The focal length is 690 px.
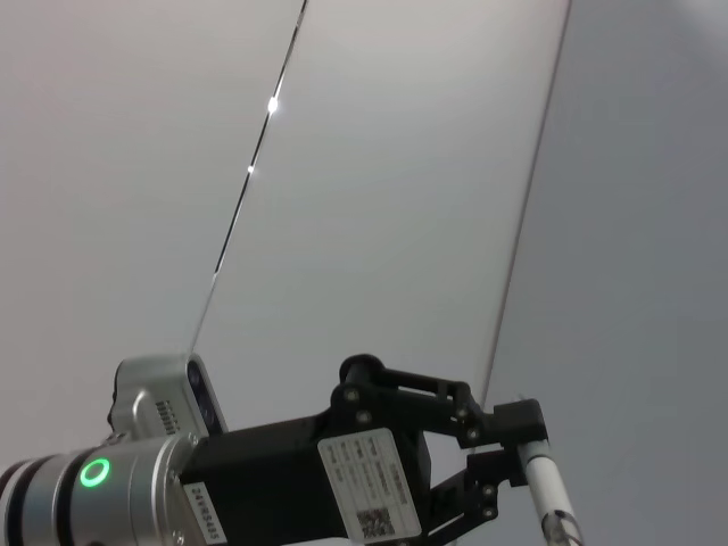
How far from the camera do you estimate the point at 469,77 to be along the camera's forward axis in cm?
91.4

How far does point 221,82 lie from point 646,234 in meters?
0.492

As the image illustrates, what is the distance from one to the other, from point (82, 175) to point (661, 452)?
615mm

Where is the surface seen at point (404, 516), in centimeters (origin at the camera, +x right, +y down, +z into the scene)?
(1.2, 8.9, 25.5)

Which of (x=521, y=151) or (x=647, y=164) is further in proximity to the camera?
(x=521, y=151)

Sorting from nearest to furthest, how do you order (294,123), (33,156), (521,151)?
(33,156) < (294,123) < (521,151)

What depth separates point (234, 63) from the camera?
794mm

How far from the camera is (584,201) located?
0.818 metres

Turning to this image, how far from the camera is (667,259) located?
68.0 centimetres

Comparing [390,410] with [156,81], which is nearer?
[390,410]

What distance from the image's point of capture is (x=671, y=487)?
1.935 ft

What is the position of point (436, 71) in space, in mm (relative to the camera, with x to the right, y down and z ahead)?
(84, -264, 897)

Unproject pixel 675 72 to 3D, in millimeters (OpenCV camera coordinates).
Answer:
(334, -223, 766)

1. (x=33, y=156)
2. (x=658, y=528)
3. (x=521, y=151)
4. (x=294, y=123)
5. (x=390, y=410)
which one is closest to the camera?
(x=390, y=410)

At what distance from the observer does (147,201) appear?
28.84 inches

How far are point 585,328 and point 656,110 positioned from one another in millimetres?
254

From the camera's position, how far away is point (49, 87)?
712mm

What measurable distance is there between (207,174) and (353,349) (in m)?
0.256

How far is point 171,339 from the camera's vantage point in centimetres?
72.3

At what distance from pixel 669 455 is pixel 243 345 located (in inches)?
17.01

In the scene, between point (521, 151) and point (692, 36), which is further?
point (521, 151)

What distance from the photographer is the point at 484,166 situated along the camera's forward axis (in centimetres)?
90.0

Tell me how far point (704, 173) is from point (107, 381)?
2.046ft
